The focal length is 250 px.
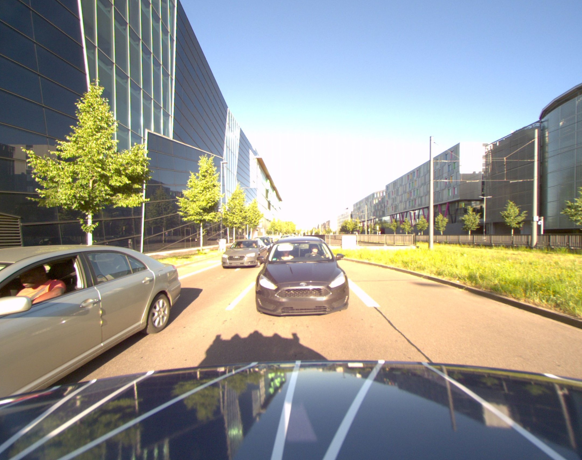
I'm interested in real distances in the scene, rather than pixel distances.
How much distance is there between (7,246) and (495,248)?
32227 millimetres

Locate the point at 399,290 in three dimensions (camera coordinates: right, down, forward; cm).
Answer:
(317, 176, 698)

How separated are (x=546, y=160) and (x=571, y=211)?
22.2 m

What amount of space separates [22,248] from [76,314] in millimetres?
12437

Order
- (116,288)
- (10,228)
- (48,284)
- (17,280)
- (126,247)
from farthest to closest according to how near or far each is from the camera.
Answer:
(126,247) > (10,228) > (116,288) > (48,284) > (17,280)

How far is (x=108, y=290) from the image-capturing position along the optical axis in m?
3.17

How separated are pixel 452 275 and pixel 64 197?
1270 centimetres

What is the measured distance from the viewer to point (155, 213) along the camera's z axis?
67.2 feet

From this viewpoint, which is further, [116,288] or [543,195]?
[543,195]

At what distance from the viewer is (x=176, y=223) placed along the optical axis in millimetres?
24054

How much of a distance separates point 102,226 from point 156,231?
5.45m

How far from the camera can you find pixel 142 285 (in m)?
3.74

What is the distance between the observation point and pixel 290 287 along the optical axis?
4293mm

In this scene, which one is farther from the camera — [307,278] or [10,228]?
[10,228]

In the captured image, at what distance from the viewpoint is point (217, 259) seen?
59.3ft

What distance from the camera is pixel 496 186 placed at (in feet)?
185

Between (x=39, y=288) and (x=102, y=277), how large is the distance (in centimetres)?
57

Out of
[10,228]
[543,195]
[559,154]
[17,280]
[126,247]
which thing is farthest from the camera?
[543,195]

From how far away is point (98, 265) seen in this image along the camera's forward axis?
321 cm

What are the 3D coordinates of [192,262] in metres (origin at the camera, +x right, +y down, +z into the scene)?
(-5.94, 2.01, 14.99)

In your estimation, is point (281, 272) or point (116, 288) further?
point (281, 272)

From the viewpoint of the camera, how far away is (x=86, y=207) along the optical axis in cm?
870

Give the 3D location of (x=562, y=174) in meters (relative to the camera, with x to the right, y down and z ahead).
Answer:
(46.26, -9.32, 40.55)
